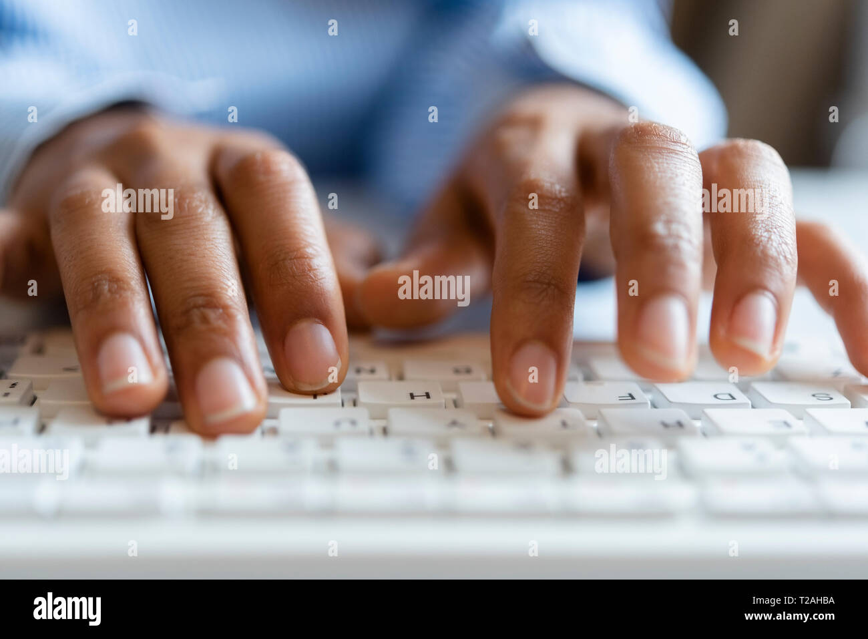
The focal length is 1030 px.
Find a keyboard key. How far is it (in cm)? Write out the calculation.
Pixel: (627, 497)
Edge pixels: (563, 494), (695, 497)
Apparent size = √((695 − 563)² + (497 − 494)²) = 132 px
Actual size ≈ 1.9 cm
Depth = focal length × actual size ÷ apparent size = 1030 × 1.9 ÷ 132 = 14.8 cm
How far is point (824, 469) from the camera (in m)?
0.153
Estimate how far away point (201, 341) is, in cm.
18.2
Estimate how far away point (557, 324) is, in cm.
18.9
